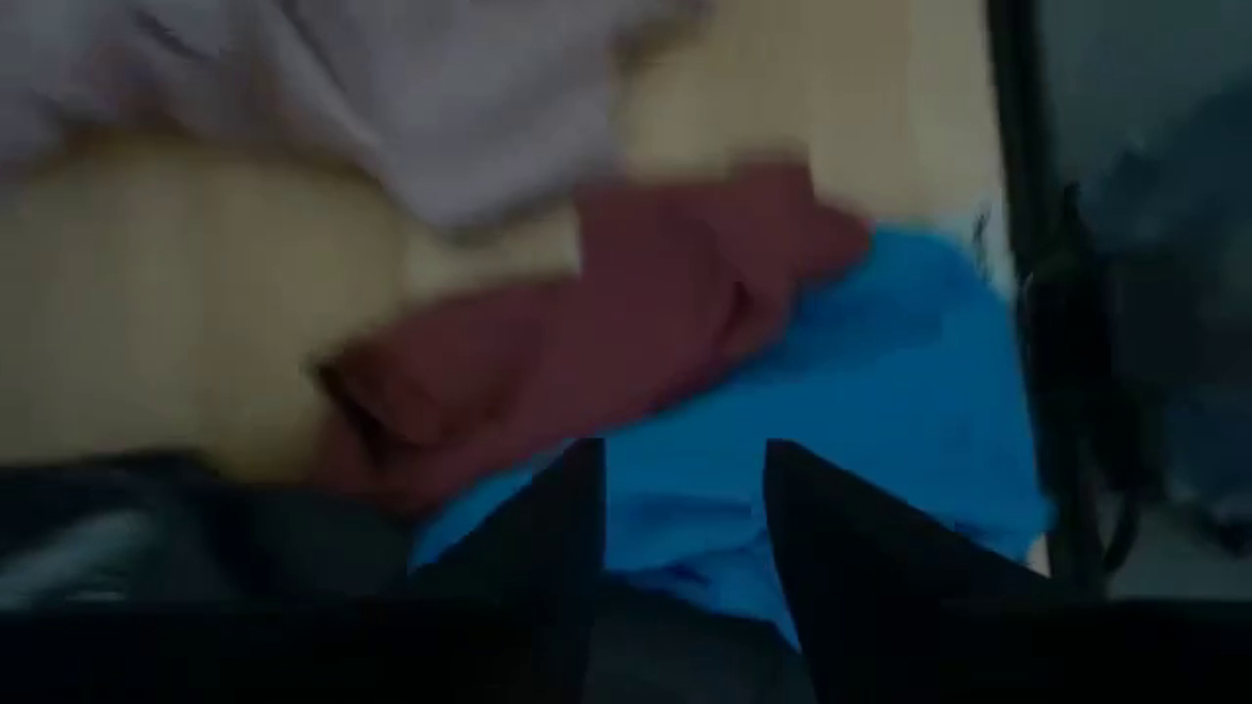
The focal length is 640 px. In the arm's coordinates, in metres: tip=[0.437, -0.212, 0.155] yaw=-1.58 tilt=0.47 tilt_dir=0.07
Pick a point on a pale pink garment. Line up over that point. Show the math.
Pale pink garment: at (450, 90)
Going straight down, the gripper lands at: (680, 456)
Error right in the image: about -0.080 m
Error up in the image: about 0.131 m
Image right, in the arm's axes = (cos(yaw), sin(yaw)) = (cos(-1.58), sin(-1.58)) = (-0.009, -1.000)
Image up, in the arm's axes = (-sin(yaw), cos(yaw)) = (1.000, -0.009)
Move = error right * image right + error up * image up = -0.080 * (-0.009, -1.000) + 0.131 * (1.000, -0.009) = (0.132, 0.079) m
Target = tip + move = (0.437, -0.212) + (0.132, 0.079) = (0.569, -0.133) m
Length of the move = sqrt(0.132^2 + 0.079^2) = 0.154 m
Already lined up (within 0.02 m)? 0.154 >= 0.02, so no
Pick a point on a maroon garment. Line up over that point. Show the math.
Maroon garment: at (515, 370)
Going straight down, the gripper lands at: (680, 456)
Error right in the image: about -0.054 m
Error up in the image: about 0.028 m
Image right, in the arm's axes = (cos(yaw), sin(yaw)) = (cos(-1.58), sin(-1.58)) = (-0.009, -1.000)
Image up, in the arm's axes = (-sin(yaw), cos(yaw)) = (1.000, -0.009)
Move = error right * image right + error up * image up = -0.054 * (-0.009, -1.000) + 0.028 * (1.000, -0.009) = (0.028, 0.054) m
Target = tip + move = (0.437, -0.212) + (0.028, 0.054) = (0.465, -0.158) m
Length of the move = sqrt(0.028^2 + 0.054^2) = 0.061 m
Already lined up (within 0.02 m)? 0.061 >= 0.02, so no
